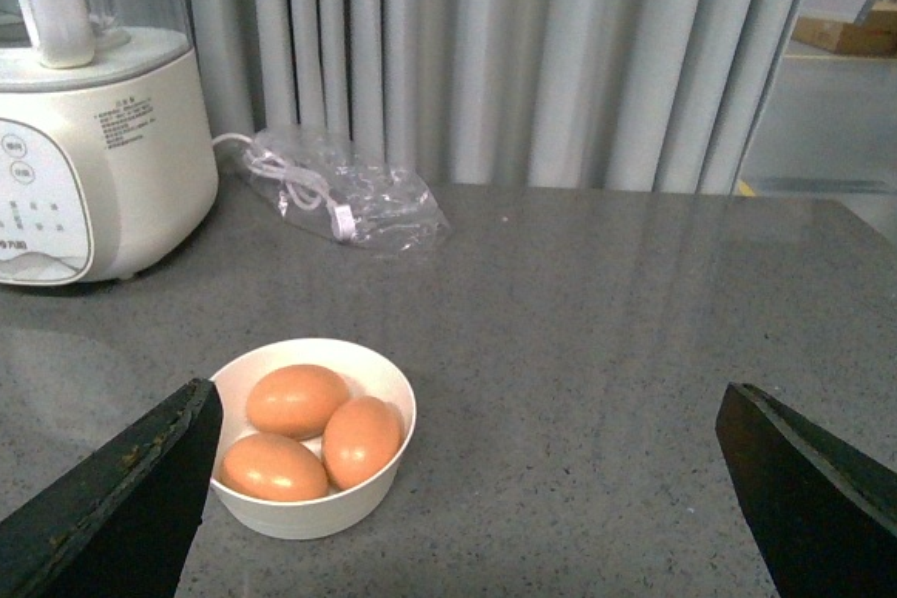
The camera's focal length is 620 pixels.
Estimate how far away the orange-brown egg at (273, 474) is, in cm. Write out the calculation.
Real span ≈ 3.3 cm
Opposite edges: (272, 500), (277, 435)
Span in pixels = √((277 - 272)² + (500 - 435)²) = 65 px
Distance from the camera = focal length · real span / span in pixels = 620 · 3.3 / 65 = 31.5 cm
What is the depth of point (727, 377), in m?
0.422
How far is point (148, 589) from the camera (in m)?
0.081
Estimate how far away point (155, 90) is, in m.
0.472
